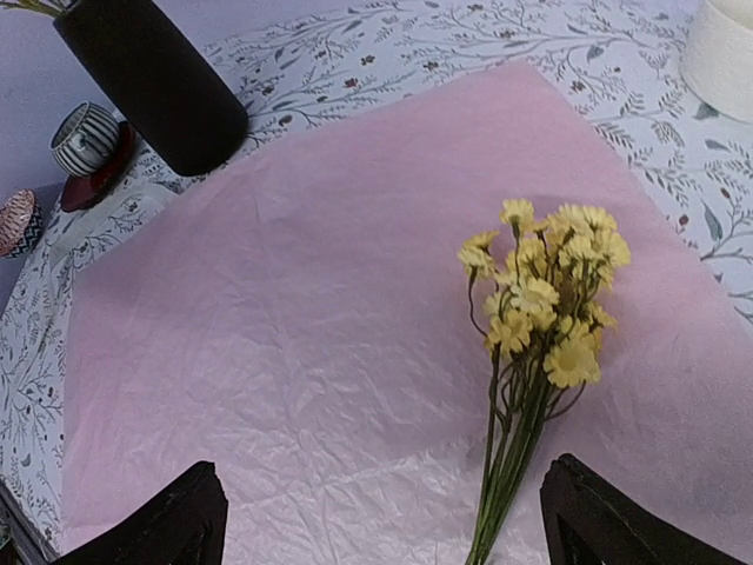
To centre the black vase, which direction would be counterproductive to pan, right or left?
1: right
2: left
1: right
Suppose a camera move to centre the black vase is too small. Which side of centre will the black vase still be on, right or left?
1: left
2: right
1: left
